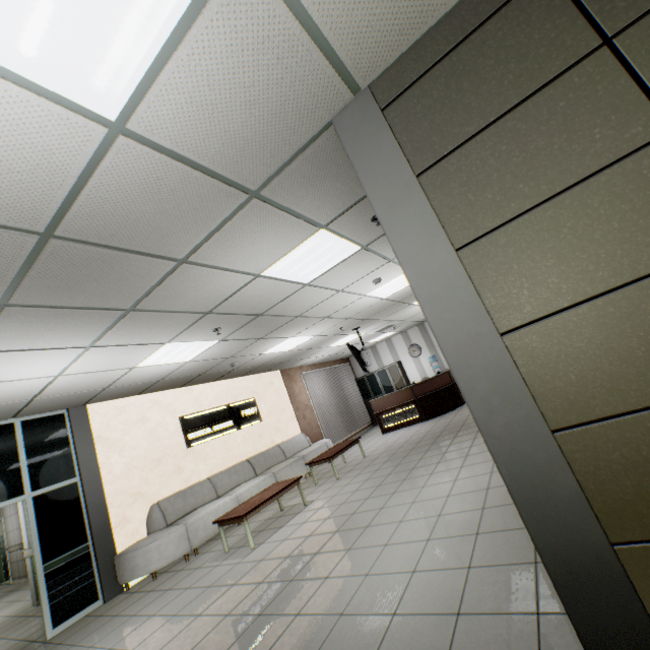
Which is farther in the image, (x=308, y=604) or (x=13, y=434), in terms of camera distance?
(x=13, y=434)

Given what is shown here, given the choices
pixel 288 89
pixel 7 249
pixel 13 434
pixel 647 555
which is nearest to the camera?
pixel 647 555

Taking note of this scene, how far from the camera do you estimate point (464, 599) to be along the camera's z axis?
91.0 inches

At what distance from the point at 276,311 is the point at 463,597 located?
410cm

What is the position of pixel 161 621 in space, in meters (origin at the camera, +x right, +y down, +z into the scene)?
(-1.93, 3.51, 3.85)

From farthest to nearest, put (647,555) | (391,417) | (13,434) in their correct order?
(391,417) → (13,434) → (647,555)

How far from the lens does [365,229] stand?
3.76 meters

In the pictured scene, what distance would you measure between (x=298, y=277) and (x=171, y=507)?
17.8 feet

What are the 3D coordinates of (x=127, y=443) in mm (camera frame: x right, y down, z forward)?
(-3982, 2385, 6551)

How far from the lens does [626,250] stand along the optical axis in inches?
54.9

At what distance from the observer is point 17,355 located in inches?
138

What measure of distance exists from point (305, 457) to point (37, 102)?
8933 millimetres

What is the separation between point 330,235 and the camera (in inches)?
141

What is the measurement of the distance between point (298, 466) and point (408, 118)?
849cm

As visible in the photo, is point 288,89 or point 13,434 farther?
point 13,434

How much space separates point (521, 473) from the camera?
157 centimetres

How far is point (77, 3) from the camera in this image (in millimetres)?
1208

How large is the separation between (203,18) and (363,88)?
0.98m

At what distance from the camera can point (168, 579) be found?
5215 millimetres

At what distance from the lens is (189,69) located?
155 cm

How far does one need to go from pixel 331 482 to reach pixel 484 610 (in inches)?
214

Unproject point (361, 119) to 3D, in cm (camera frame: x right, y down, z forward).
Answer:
(22, -128, 202)
